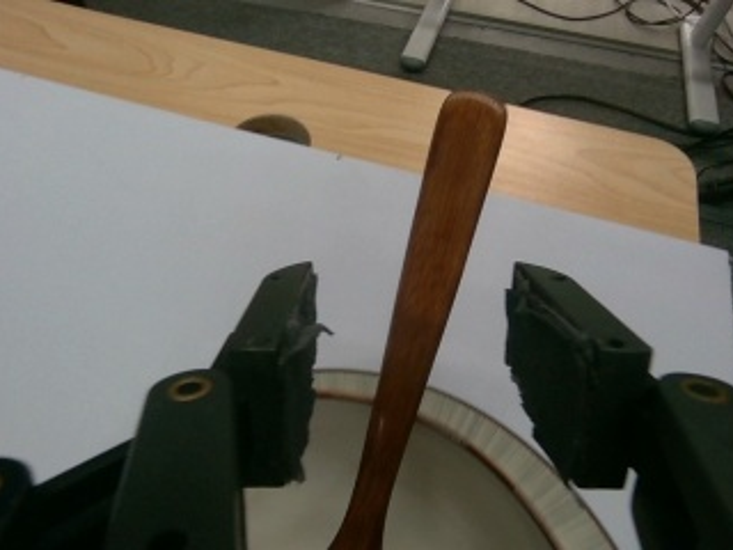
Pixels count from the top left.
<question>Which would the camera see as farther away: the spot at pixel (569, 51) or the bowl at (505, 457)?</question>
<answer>The spot at pixel (569, 51).</answer>
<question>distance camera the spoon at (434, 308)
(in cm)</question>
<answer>About 11 centimetres.</answer>
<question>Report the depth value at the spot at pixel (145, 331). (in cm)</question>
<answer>About 21 centimetres.</answer>
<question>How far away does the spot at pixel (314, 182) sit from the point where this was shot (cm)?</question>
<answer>About 26 centimetres.</answer>
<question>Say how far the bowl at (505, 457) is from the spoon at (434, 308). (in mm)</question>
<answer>About 38 millimetres.</answer>
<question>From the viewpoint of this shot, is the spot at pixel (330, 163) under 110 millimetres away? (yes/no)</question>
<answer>No.</answer>
